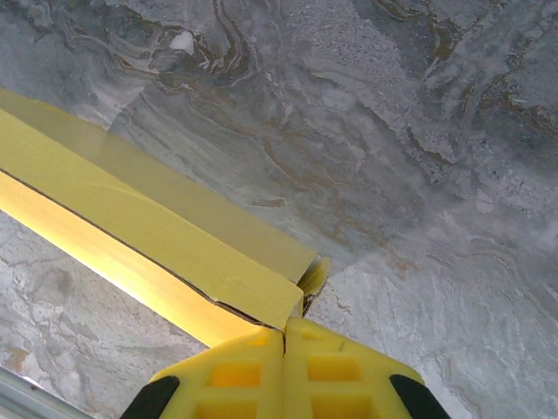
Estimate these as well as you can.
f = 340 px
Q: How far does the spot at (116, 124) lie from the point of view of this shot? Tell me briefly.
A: The depth of the spot at (116, 124) is 27.4 centimetres.
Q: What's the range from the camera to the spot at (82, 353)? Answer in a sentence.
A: The spot at (82, 353) appears at a camera distance of 25.7 centimetres.
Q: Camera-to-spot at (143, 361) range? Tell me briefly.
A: The spot at (143, 361) is at a depth of 25.0 centimetres.
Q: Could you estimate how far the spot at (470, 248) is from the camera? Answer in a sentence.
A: The camera is separated from the spot at (470, 248) by 22.9 centimetres.
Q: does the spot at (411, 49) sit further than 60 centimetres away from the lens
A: no
